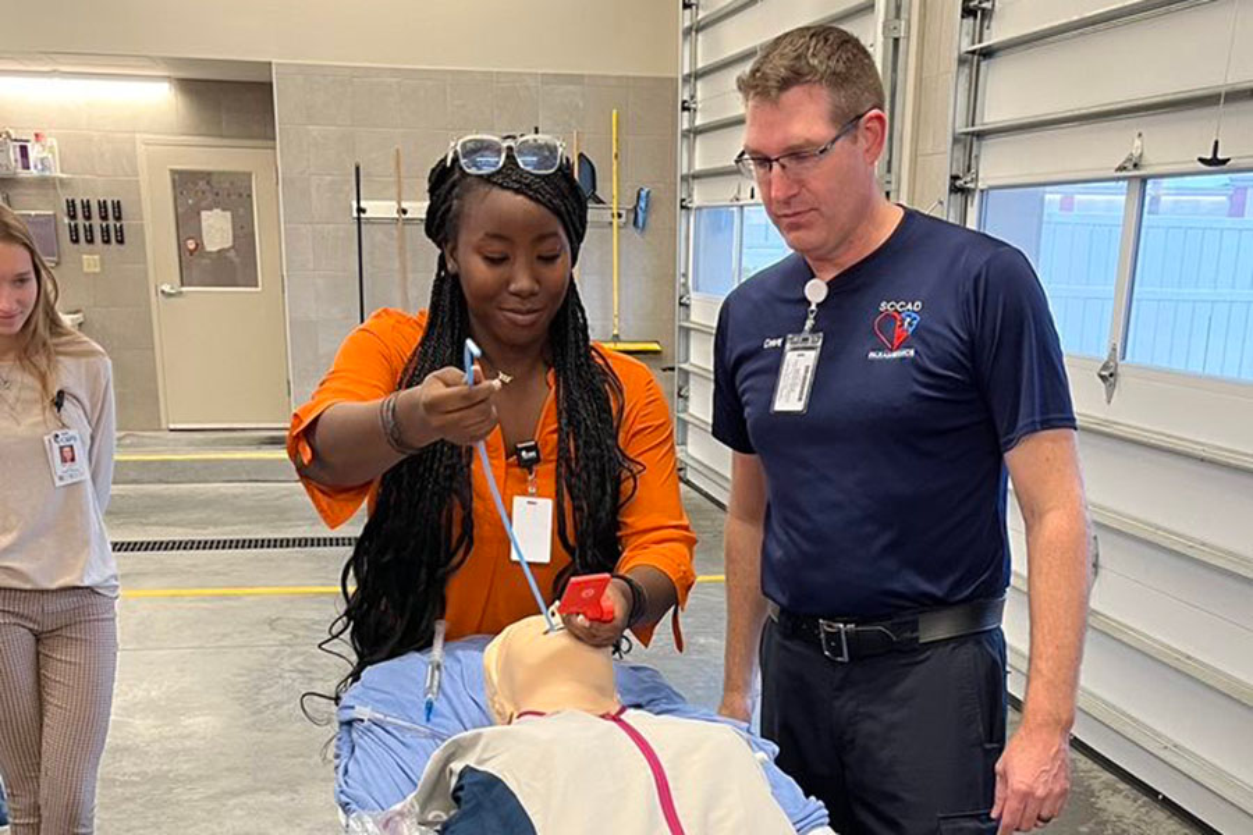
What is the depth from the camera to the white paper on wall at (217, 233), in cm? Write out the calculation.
Edges: (217, 208), (217, 252)
Actual size across the line of sight ≈ 32.0 cm
Size in the image = 252 - 208 = 44 px
Focal length ≈ 960 px
Distance from the camera = focal length * actual size / size in the image = 960 * 32.0 / 44 = 698.2 cm
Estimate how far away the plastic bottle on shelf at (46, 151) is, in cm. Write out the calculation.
Edges: (41, 131), (46, 176)
Actual size across the line of sight ≈ 30.2 cm
Size in the image = sqrt((46 - 41)^2 + (176 - 131)^2) = 45 px
Distance from the camera = focal length * actual size / size in the image = 960 * 30.2 / 45 = 644.3 cm
